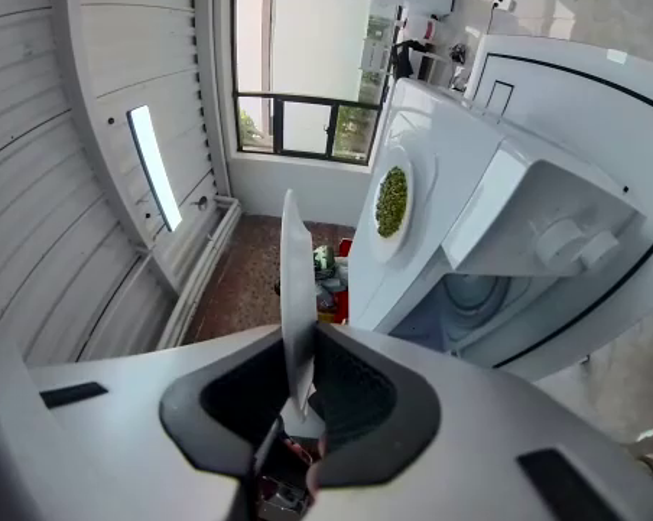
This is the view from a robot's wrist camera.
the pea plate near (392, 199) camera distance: 26 cm
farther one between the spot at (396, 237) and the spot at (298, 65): the spot at (298, 65)
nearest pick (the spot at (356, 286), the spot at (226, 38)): the spot at (356, 286)
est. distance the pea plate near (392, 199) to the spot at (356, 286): 26 cm
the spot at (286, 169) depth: 324 cm
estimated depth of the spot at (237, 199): 373 cm
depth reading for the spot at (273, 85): 247 cm
